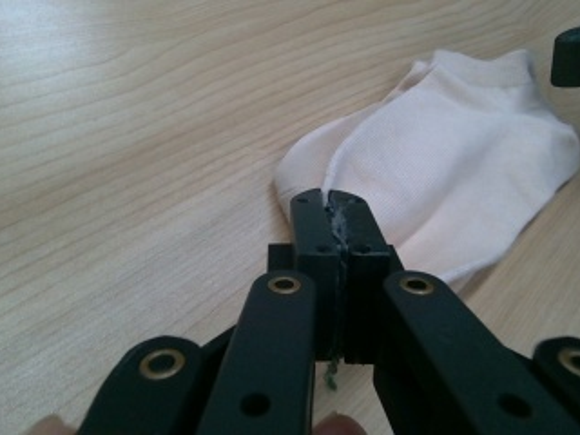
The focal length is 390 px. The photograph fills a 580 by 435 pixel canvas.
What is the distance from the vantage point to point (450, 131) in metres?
0.175

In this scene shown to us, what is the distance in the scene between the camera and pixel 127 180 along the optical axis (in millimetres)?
135

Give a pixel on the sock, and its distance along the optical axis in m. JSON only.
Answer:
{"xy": [448, 173], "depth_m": 0.166}

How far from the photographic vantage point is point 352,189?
140mm

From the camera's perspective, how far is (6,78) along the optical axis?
14.2cm

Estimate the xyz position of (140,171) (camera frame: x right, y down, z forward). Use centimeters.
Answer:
(-5.3, -1.6, 13.8)

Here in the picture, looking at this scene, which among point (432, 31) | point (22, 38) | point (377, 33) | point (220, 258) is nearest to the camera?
point (220, 258)

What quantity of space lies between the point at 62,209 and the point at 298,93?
112mm

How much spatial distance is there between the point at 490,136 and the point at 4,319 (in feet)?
0.652

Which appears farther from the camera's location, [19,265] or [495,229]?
[495,229]

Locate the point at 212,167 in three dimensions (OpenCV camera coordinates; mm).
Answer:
(-29, -19, 148)

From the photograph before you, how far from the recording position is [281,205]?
0.473 feet

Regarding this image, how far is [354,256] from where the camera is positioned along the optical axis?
0.083m

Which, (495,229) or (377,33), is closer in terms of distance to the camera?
(495,229)

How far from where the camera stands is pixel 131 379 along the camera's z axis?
54 millimetres

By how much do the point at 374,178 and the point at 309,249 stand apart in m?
0.071

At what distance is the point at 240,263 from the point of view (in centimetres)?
13.1

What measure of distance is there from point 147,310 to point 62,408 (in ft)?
0.102
